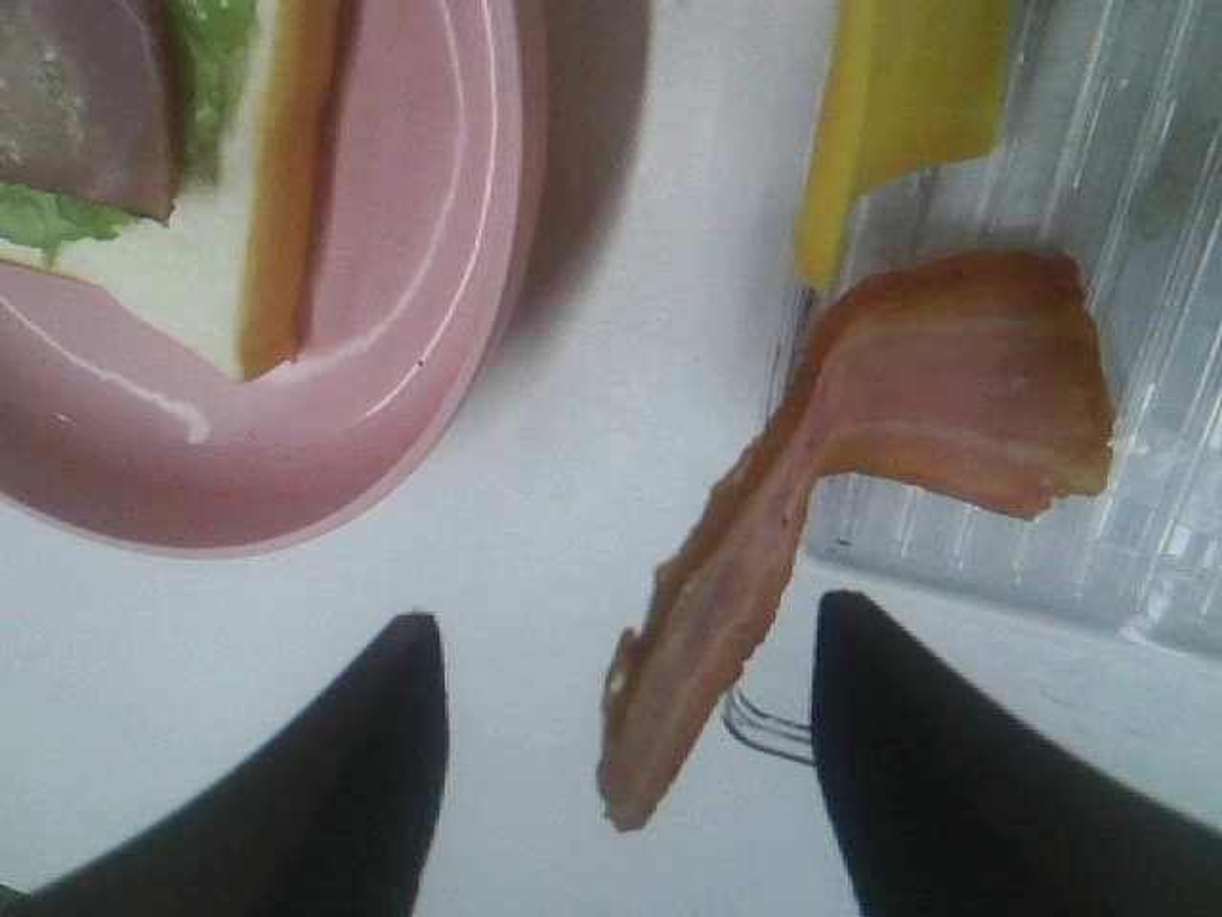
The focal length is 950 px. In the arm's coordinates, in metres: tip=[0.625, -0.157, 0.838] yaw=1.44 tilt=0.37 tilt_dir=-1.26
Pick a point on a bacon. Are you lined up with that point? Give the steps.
Bacon: at (951, 373)
Going straight down, the gripper lands at: (612, 672)
Offset right in the picture ≈ 0.038 m
Offset up in the picture ≈ 0.011 m
Picture right, in the arm's axes = (cos(yaw), sin(yaw)) = (cos(1.44), sin(1.44)) = (0.130, 0.991)
Picture up, in the arm's axes = (-sin(yaw), cos(yaw)) = (-0.991, 0.130)
Move = offset right · picture right + offset up · picture up = 0.038 · (0.130, 0.991) + 0.011 · (-0.991, 0.130) = (-0.006, 0.039) m
New position = tip + move = (0.625, -0.157) + (-0.006, 0.039) = (0.619, -0.118) m
Distance to move = √((-0.006)² + 0.039²) = 0.039 m
Lined up (within 0.02 m)? 0.039 ≥ 0.02, so no
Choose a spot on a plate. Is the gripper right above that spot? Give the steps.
Plate: at (134, 447)
Going straight down, the gripper lands at: (612, 672)
Offset right in the picture ≈ -0.148 m
Offset up in the picture ≈ -0.039 m (as if seen from straight overhead; perspective puts the point's pixel above the landing spot)
Picture right, in the arm's axes = (cos(yaw), sin(yaw)) = (cos(1.44), sin(1.44)) = (0.130, 0.991)
Picture up, in the arm's axes = (-sin(yaw), cos(yaw)) = (-0.991, 0.130)
Move = offset right · picture right + offset up · picture up = -0.148 · (0.130, 0.991) + (-0.039) · (-0.991, 0.130) = (0.019, -0.152) m
New position = tip + move = (0.625, -0.157) + (0.019, -0.152) = (0.644, -0.309) m
Distance to move = √(0.019² + (-0.152)²) = 0.153 m
Lined up (within 0.02 m)? 0.153 ≥ 0.02, so no
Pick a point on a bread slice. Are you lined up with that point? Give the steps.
Bread slice: at (214, 277)
Going straight down, the gripper lands at: (612, 672)
Offset right in the picture ≈ -0.108 m
Offset up in the picture ≈ 0.014 m
Picture right, in the arm's axes = (cos(yaw), sin(yaw)) = (cos(1.44), sin(1.44)) = (0.130, 0.991)
Picture up, in the arm's axes = (-sin(yaw), cos(yaw)) = (-0.991, 0.130)
Move = offset right · picture right + offset up · picture up = -0.108 · (0.130, 0.991) + 0.014 · (-0.991, 0.130) = (-0.028, -0.105) m
New position = tip + move = (0.625, -0.157) + (-0.028, -0.105) = (0.597, -0.262) m
Distance to move = √((-0.028)² + (-0.105)²) = 0.109 m
Lined up (within 0.02 m)? 0.109 ≥ 0.02, so no
